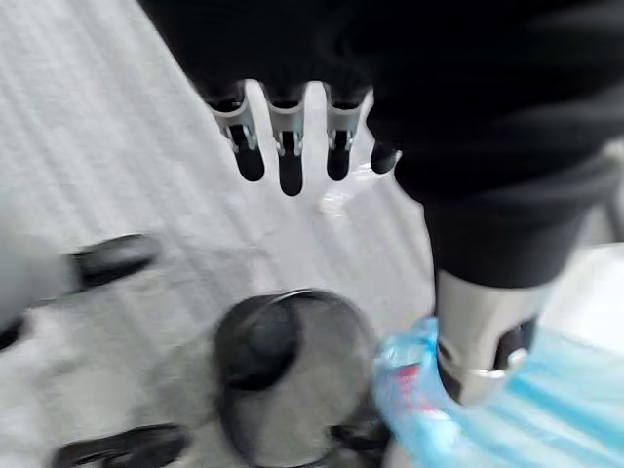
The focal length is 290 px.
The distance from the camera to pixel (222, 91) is 10.0 centimetres.
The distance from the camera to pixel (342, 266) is 69.9 centimetres.
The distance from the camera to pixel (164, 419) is 51.1 centimetres.
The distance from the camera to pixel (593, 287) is 51.0 centimetres.
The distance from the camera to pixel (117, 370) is 49.5 centimetres.
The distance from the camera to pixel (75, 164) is 50.1 centimetres.
